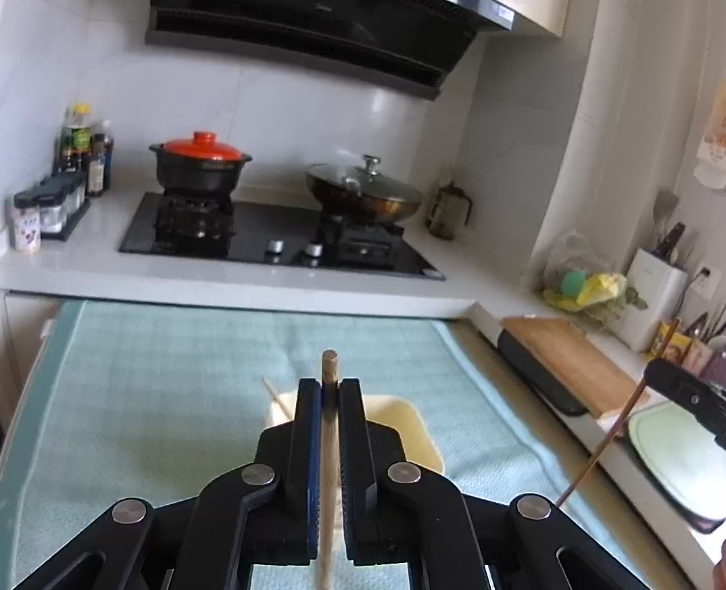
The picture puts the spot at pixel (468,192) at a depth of 1347 millimeters.
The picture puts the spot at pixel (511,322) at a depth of 848 millimeters.
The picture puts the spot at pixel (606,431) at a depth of 590 millimeters.
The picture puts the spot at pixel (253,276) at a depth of 776 millimeters.
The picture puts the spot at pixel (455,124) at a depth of 1353 millimeters.
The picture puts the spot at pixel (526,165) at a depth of 1095 millimeters.
